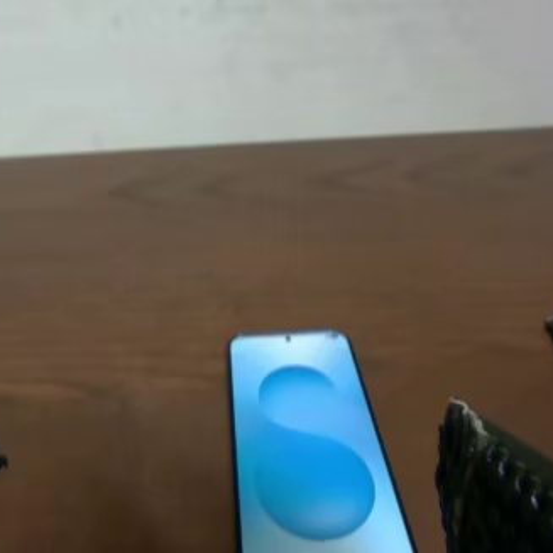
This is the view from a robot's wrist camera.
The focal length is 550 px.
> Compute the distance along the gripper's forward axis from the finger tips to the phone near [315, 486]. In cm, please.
10.7
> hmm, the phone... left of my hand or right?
right
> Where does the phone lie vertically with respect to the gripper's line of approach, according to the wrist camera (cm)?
down 13.6
